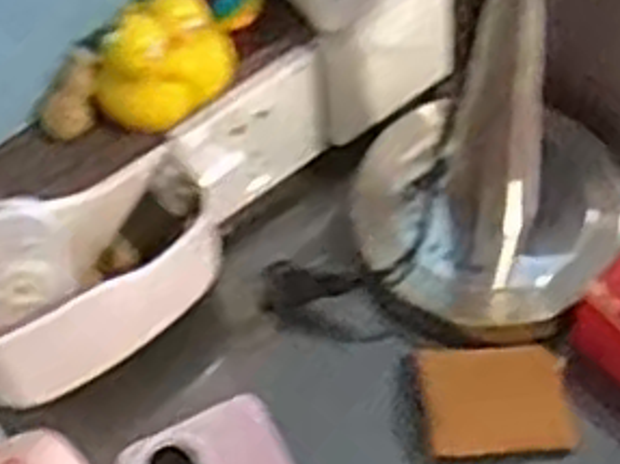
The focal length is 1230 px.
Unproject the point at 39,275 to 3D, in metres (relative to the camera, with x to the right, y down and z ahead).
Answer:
(-0.121, 0.019, 0.558)

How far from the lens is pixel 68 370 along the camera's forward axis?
0.598 m

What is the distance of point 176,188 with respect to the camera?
23.53 inches

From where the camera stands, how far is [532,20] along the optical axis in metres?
0.538

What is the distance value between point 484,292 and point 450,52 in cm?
14.0

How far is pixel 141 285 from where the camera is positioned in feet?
1.972

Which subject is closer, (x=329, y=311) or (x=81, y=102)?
(x=81, y=102)

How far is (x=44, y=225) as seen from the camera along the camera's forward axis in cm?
53.9

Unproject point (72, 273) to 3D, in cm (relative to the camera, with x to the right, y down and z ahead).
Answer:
(-10.8, 1.9, 56.5)

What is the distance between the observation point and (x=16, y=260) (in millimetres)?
549

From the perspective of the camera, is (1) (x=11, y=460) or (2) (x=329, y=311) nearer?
(1) (x=11, y=460)

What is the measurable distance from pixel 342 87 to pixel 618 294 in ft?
0.612

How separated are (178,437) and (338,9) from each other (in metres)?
0.227

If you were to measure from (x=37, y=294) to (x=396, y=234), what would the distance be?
20.2 centimetres

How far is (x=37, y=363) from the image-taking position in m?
0.589

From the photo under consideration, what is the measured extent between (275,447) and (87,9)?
0.232 metres

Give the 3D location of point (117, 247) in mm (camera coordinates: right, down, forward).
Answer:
(-94, 7, 605)

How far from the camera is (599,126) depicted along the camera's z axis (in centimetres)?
70.5

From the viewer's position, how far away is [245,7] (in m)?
0.597

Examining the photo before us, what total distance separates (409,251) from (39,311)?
0.199 m
